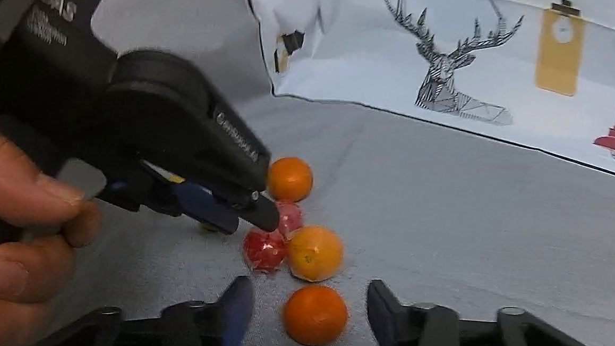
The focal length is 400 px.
Input: Verify: width of the orange near (315, 315) > 70 millimetres? Yes or no?
Output: no
Input: What depth does the camera see the orange near (315, 315) at? Answer in a sentence.
Output: As far as I can tell, the orange near (315, 315) is 231 millimetres from the camera.
Input: In this picture, how far from the camera is the grey cloth near (472, 224)? Answer in a sentence.
Output: The distance from the camera to the grey cloth near (472, 224) is 317 millimetres.
